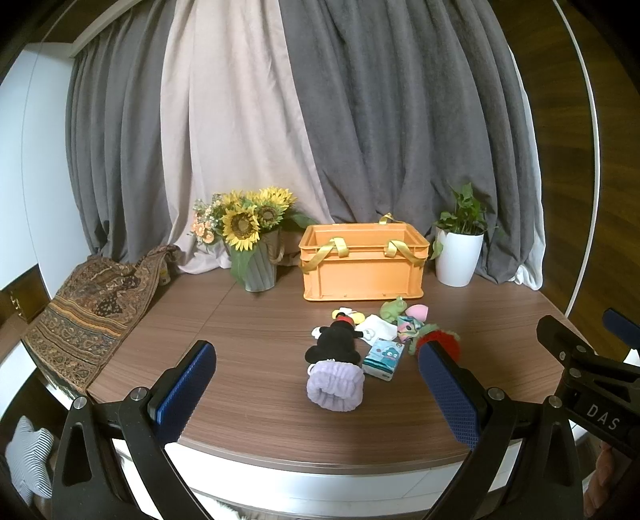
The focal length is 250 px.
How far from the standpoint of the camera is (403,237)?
0.662 m

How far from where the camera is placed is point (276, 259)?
634 millimetres

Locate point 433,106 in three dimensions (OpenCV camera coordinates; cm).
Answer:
(33.8, -48.7, 54.4)

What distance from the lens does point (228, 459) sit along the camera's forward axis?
0.257 meters

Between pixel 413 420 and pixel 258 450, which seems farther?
pixel 413 420

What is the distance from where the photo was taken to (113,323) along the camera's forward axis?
500 mm

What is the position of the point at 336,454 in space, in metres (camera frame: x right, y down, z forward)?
(0.025, 0.236, 0.256)

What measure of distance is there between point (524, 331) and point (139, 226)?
1.197 m

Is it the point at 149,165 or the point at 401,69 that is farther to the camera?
the point at 149,165

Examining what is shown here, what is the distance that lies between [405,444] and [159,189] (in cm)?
98.5

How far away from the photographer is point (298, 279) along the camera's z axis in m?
0.713

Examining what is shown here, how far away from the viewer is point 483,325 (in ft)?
1.486

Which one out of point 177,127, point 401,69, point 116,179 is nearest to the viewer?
point 401,69

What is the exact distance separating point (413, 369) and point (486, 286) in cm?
40.4

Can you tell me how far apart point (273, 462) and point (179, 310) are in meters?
0.484

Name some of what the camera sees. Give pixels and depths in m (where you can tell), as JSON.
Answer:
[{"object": "orange crate", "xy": [362, 260], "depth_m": 0.538}, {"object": "sunflower vase", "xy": [261, 247]}, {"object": "red pompom strawberry", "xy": [442, 344]}, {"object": "white cloth", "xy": [378, 326], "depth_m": 0.483}, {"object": "patterned cloth", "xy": [90, 308]}, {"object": "blue tissue pack", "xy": [380, 358], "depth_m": 0.375}]

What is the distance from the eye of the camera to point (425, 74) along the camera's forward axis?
0.499 meters

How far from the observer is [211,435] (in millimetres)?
277
